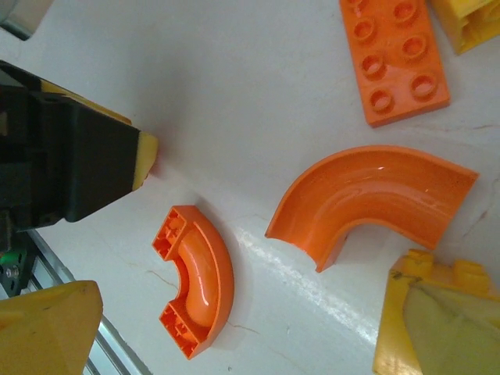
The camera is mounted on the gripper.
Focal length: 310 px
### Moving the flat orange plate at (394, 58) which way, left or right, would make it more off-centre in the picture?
right

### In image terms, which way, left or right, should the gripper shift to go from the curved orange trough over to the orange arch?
left

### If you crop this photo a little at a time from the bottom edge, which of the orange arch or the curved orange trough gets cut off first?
the orange arch

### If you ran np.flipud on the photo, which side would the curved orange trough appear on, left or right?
right

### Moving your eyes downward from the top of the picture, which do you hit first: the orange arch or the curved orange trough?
the curved orange trough

